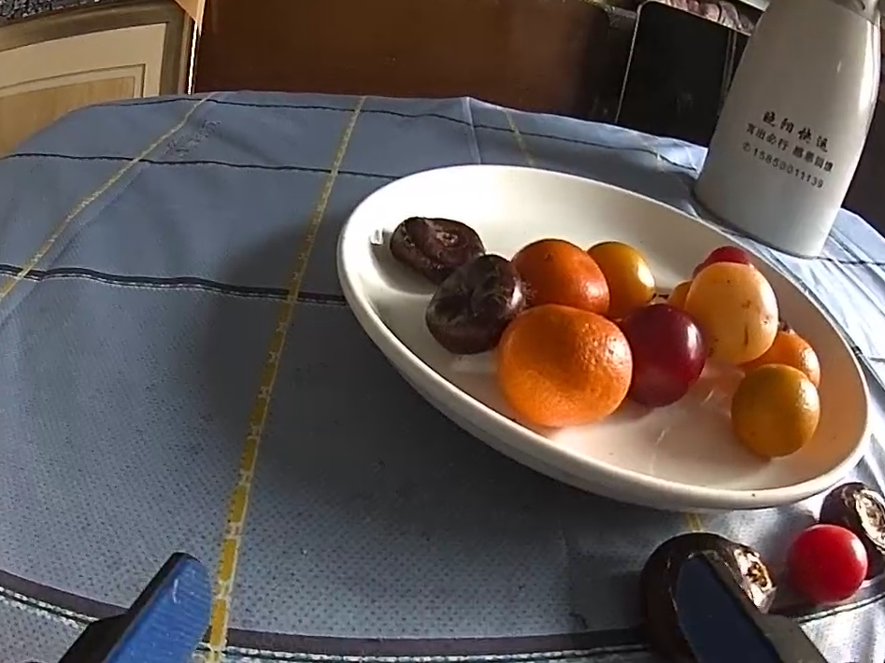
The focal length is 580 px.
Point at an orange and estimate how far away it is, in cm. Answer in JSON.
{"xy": [562, 360], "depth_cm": 17.6}
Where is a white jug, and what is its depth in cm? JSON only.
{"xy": [795, 116], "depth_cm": 36.4}
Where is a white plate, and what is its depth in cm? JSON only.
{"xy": [676, 457], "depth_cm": 20.4}
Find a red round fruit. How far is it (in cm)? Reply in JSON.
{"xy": [665, 339], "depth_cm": 20.5}
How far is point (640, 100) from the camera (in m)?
1.016
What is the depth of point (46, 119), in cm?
86.6
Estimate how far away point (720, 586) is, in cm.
9.4
